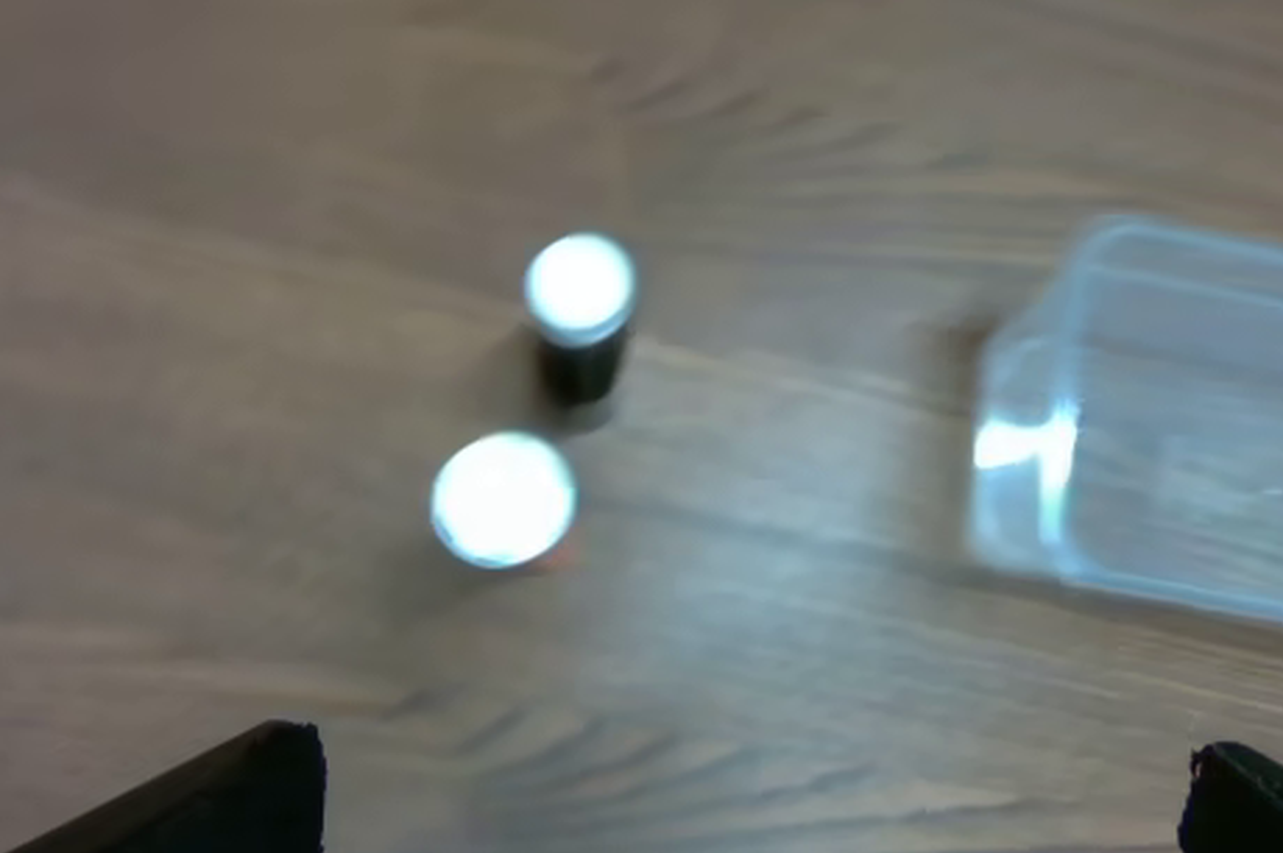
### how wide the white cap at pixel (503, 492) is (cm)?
3.7 centimeters

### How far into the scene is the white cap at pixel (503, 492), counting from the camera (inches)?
9.1 inches

